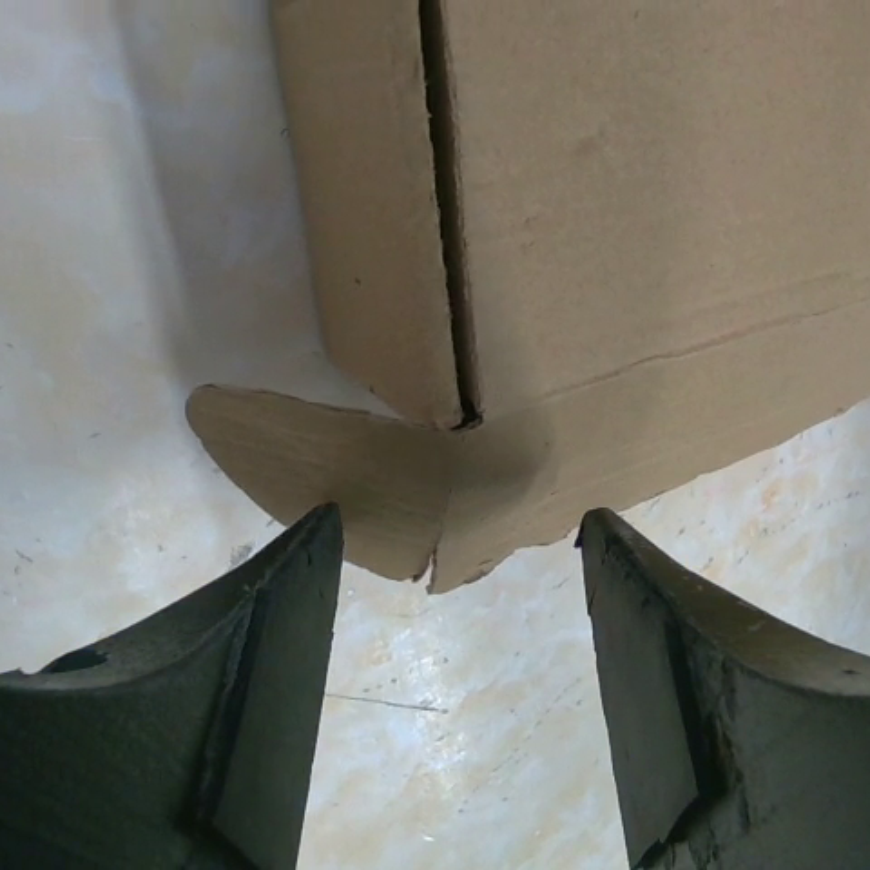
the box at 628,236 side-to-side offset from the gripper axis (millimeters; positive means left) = -28
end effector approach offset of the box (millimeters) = 29
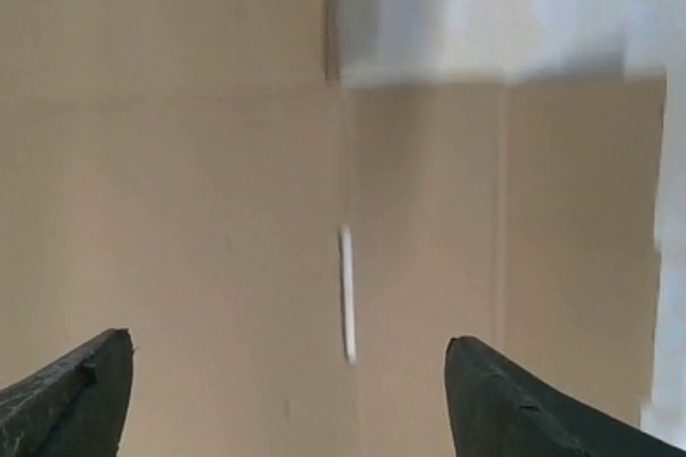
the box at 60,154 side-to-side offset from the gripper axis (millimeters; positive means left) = 106
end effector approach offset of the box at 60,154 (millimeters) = 161
